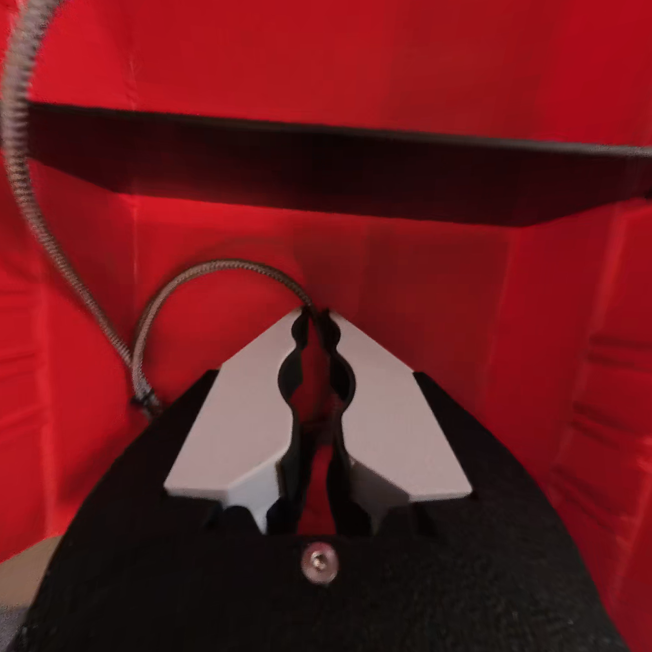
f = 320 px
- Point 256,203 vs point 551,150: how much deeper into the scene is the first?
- About 7.8 cm
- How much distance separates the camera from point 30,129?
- About 8.3 cm
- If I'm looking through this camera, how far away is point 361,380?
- About 9.3 cm
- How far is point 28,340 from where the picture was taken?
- About 10.8 cm
